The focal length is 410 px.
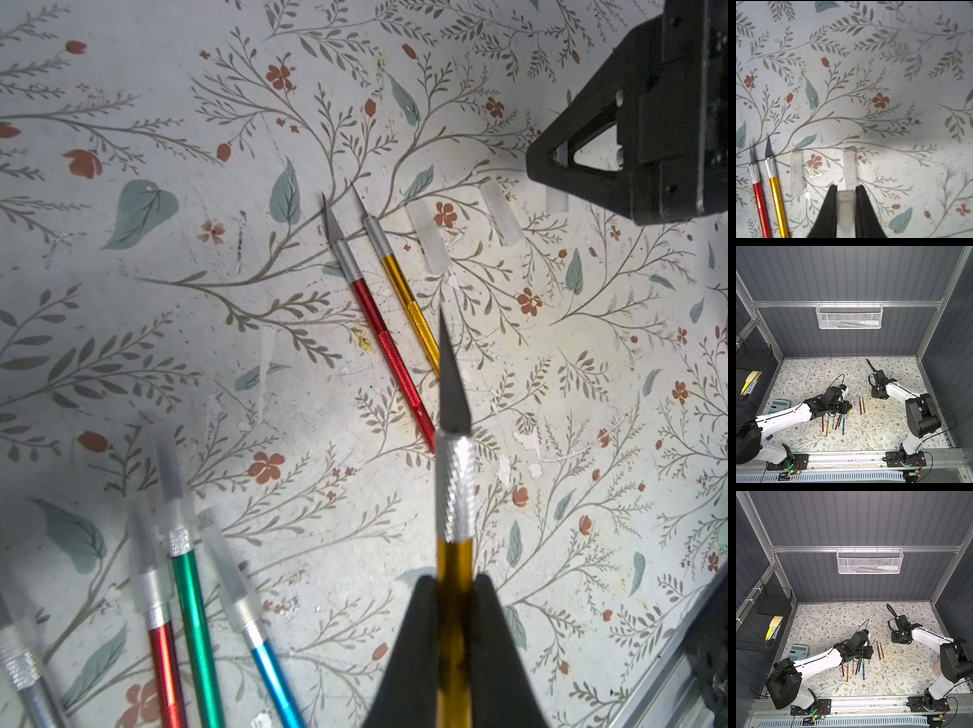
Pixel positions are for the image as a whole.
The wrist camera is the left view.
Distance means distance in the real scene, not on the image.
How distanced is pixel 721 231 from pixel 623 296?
0.172 m

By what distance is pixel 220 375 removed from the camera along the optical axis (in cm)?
19.5

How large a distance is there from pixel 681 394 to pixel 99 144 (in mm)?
390

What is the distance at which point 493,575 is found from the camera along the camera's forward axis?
22.0 centimetres

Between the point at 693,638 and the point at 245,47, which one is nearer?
the point at 245,47

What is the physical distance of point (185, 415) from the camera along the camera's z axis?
190 millimetres

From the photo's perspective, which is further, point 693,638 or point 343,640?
point 693,638

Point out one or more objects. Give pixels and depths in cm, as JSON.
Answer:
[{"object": "floral table", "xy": [57, 316], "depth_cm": 18.3}, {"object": "held gold knife", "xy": [454, 504], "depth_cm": 7.8}]

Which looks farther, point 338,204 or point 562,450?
point 562,450

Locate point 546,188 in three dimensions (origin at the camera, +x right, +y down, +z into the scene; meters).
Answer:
(0.129, -0.116, 0.268)

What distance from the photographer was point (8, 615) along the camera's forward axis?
0.166m

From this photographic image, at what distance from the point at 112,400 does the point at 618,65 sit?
0.233 metres

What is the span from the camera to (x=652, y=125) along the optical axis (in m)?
0.126

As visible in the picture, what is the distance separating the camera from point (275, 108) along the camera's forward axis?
0.219m

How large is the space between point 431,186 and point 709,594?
352 mm

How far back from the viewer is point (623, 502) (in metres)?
0.255

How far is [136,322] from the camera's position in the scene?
189 mm

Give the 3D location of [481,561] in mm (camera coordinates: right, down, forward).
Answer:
(66, 103, 219)
